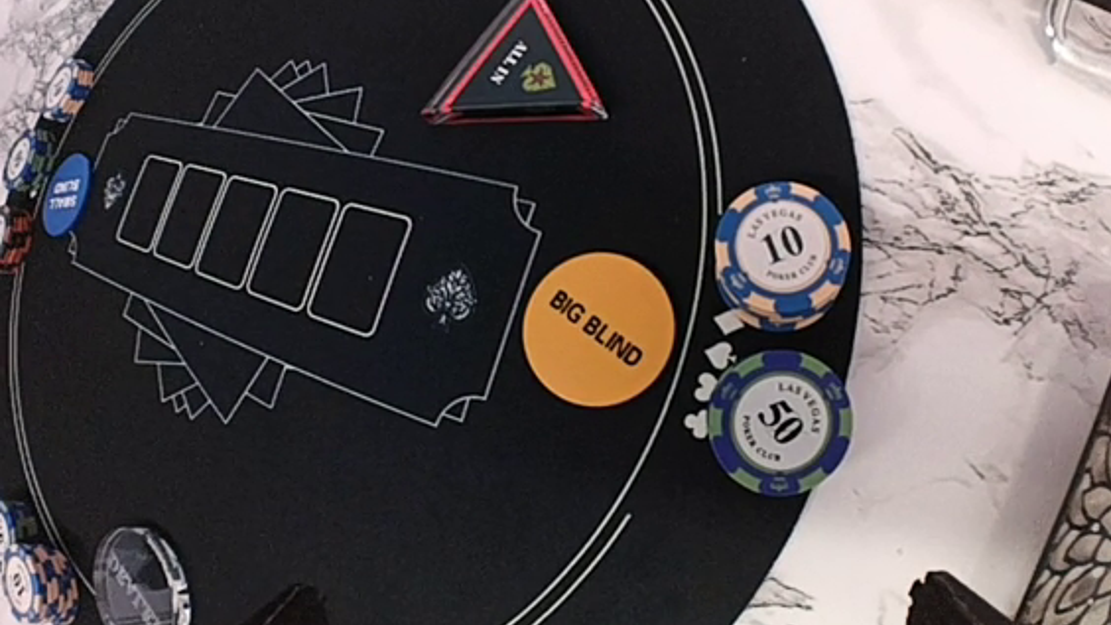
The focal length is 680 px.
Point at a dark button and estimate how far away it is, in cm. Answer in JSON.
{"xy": [138, 584], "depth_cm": 22.3}
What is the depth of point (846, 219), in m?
0.209
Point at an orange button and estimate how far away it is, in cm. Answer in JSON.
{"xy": [597, 326], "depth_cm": 21.3}
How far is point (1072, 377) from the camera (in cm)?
18.3
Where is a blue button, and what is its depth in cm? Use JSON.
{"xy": [65, 196], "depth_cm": 29.2}
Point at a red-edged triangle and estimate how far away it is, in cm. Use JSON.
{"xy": [515, 64], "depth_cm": 24.1}
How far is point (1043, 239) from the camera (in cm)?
19.5
